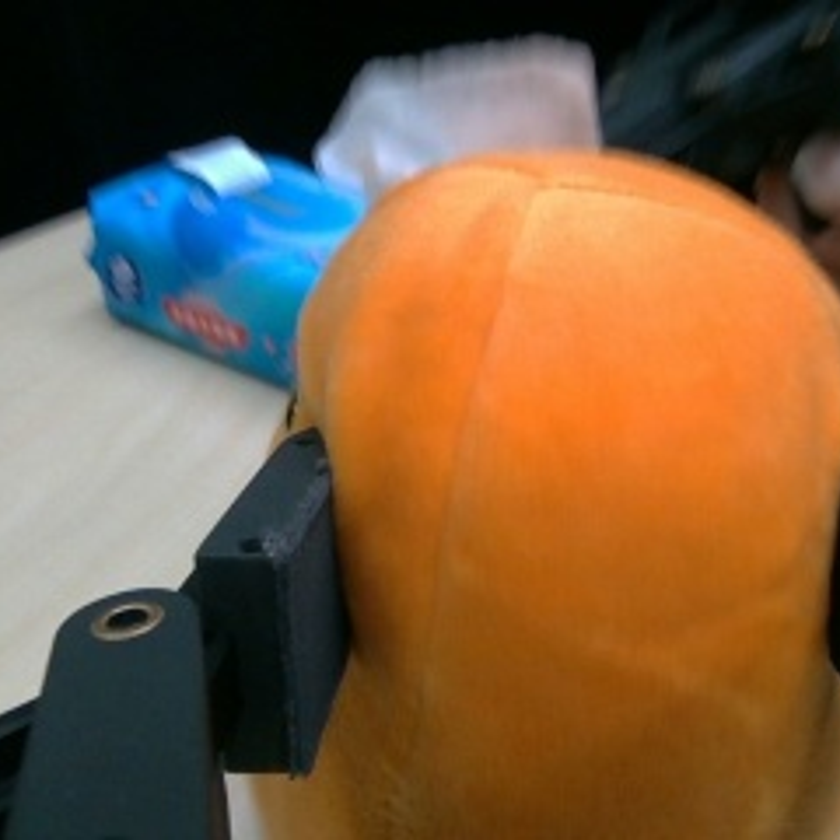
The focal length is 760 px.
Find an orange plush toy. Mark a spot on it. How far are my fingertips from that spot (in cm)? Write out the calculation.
Where the fingertips would meet: pixel (580, 464), depth ≈ 11.2 cm
Orange plush toy: pixel (579, 341), depth ≈ 7.4 cm
Ahead = object depth − fingertip depth = 7.4 − 11.2 = -3.8 cm
Right of the fingertips ≈ -0.4 cm
Down from the fingertips ≈ -1.4 cm
Total distance = √(ahead² + right² + down²) = √((-3.8)² + (-0.4)² + (-1.4)²) = 4.1 cm
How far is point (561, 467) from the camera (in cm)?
7.2
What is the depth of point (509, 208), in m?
0.081
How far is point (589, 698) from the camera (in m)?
0.073
